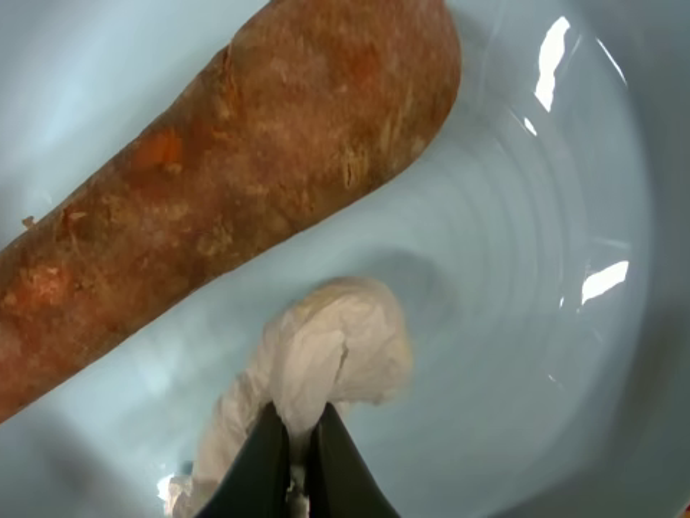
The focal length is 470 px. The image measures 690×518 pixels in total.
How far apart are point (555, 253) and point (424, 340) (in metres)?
0.040

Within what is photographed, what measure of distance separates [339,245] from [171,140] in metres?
0.054

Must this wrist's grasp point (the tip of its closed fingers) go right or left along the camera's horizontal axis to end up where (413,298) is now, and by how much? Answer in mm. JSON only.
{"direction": "right", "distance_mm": 26}

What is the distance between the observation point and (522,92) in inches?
4.49

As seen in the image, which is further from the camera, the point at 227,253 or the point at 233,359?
the point at 233,359

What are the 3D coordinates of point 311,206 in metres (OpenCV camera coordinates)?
(-0.005, -0.008, 0.071)

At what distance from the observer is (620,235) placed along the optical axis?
12.6 cm

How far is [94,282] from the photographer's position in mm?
66

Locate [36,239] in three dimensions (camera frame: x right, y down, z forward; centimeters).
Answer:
(-4.7, -0.3, 6.6)

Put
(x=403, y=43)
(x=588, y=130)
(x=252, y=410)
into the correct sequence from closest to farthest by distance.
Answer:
1. (x=403, y=43)
2. (x=252, y=410)
3. (x=588, y=130)

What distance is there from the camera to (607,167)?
4.81 inches

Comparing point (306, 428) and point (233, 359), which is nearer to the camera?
point (306, 428)

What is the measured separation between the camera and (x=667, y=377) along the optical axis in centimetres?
12.3

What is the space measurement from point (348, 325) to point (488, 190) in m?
0.048

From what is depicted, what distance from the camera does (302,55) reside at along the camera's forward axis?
64 millimetres

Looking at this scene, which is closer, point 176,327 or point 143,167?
point 143,167

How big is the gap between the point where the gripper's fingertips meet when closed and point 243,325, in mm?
28

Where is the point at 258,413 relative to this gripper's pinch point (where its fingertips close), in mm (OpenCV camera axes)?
(-9, -2, 1)

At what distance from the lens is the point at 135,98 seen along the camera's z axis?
0.316 feet

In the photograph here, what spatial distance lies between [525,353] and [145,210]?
0.103m

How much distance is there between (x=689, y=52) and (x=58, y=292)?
139 millimetres

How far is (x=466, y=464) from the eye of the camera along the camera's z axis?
0.131 metres

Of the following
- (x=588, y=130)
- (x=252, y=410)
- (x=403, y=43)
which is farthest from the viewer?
(x=588, y=130)

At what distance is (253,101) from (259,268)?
5.1 centimetres

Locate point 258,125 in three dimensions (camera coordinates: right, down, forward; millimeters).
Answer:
(-12, -19, 65)

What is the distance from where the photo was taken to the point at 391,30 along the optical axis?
0.212 ft

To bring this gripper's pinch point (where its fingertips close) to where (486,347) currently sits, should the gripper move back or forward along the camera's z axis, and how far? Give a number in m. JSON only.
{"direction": "forward", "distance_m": 0.030}
